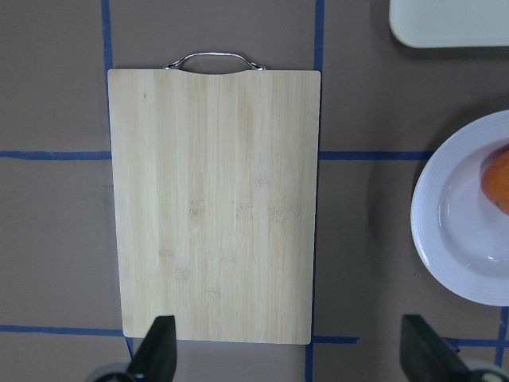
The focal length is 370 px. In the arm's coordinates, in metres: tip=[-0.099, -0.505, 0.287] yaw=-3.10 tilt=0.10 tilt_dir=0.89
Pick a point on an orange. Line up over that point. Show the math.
Orange: pixel (495, 177)
Spot straight below the gripper: (283, 198)
Offset right in the image ≈ 0.221 m
Offset up in the image ≈ 0.032 m
Image right, in the arm's axes = (cos(yaw), sin(yaw)) = (cos(-3.10), sin(-3.10)) = (-0.999, -0.042)
Image up, in the arm's axes = (-sin(yaw), cos(yaw)) = (0.042, -0.999)
Move = offset right · image right + offset up · image up = 0.221 · (-0.999, -0.042) + 0.032 · (0.042, -0.999) = (-0.219, -0.041) m
Goal = tip + move = (-0.099, -0.505) + (-0.219, -0.041) = (-0.318, -0.546) m
Length of the move = √((-0.219)² + (-0.041)²) = 0.223 m
Lined up to begin with (within 0.02 m)? 0.223 ≥ 0.02, so no
